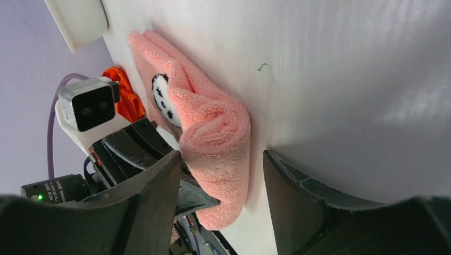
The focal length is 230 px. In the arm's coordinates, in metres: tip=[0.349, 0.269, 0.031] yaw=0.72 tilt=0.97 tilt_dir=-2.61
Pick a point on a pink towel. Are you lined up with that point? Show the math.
Pink towel: at (215, 120)
Going straight down, the gripper lands at: (221, 154)
Error right in the picture: about -0.017 m
Error up in the picture: about 0.014 m
Picture right, in the arm's axes = (cos(yaw), sin(yaw)) = (cos(0.72), sin(0.72)) = (0.752, 0.659)
Picture up, in the arm's axes = (-sin(yaw), cos(yaw)) = (-0.659, 0.752)
Move = error right * picture right + error up * picture up = -0.017 * (0.752, 0.659) + 0.014 * (-0.659, 0.752) = (-0.022, -0.001) m
Goal = tip + move = (0.349, 0.269) + (-0.022, -0.001) = (0.327, 0.268) m
Distance to move = sqrt((-0.022)^2 + (-0.001)^2) = 0.022 m
Lined up (within 0.02 m)? 0.022 >= 0.02, so no
